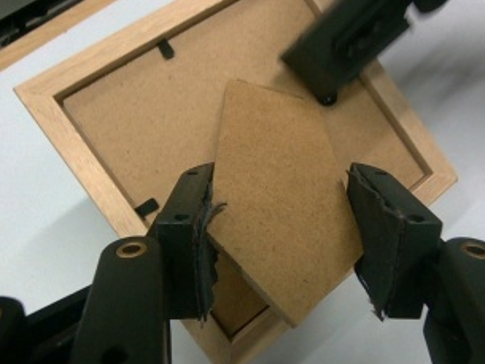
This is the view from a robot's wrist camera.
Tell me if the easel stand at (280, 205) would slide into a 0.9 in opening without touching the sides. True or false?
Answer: False
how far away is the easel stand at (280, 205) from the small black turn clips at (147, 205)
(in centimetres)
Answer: Roughly 4.3 cm
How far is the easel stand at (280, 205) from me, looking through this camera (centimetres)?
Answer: Roughly 8.9 cm
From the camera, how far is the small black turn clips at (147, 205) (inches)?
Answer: Roughly 4.2 in
